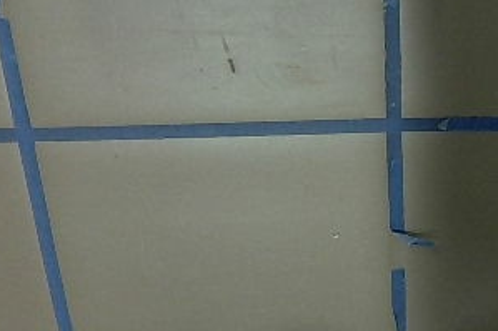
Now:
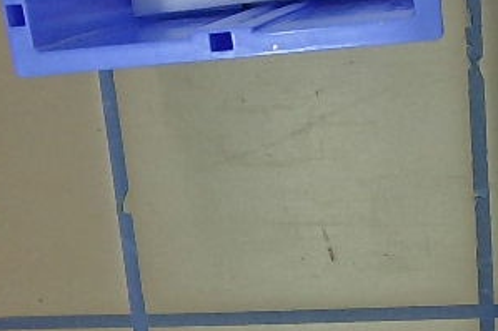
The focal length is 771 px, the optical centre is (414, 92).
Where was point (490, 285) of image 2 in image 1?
[398, 98]
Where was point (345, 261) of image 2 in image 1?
[247, 73]
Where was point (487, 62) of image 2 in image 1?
out of view
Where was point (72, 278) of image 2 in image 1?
out of view
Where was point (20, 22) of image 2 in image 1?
out of view
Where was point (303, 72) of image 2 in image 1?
out of view
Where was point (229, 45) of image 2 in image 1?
out of view
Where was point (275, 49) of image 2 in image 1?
out of view
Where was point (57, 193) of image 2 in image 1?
out of view
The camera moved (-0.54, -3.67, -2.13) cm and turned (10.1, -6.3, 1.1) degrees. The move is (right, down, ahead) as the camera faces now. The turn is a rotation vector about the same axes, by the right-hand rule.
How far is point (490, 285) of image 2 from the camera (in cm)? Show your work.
Match in image 1: (398, 98)
Lens distortion: small
With the camera's turn undone = (398, 98) rotated by (-10.1, 6.3, -1.1) degrees = (485, 235)
Shift in y = 235 − 285 = -50 px
Pixels from centre = 235 − 92 = 143 px
Depth = (focal length × move down − pixels from centre × move ahead) ÷ shift = (771 × (-3.67) − 143 × (-2.13)) ÷ (-50) = (-2829.57 − (-304.59)) ÷ (-50) = -2524.98 ÷ (-50) = 50.5 cm
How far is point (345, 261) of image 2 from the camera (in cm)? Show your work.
Match in image 1: (247, 73)
Lens distortion: small
With the camera's turn undone = (247, 73) rotated by (-10.1, 6.3, -1.1) degrees = (334, 211)
Shift in y = 211 − 261 = -50 px
Pixels from centre = 211 − 92 = 119 px
Depth = (focal length × move down − pixels from centre × move ahead) ÷ shift = (771 × (-3.67) − 119 × (-2.13)) ÷ (-50) = (-2829.57 − (-253.47)) ÷ (-50) = -2576.1 ÷ (-50) = 51.5 cm
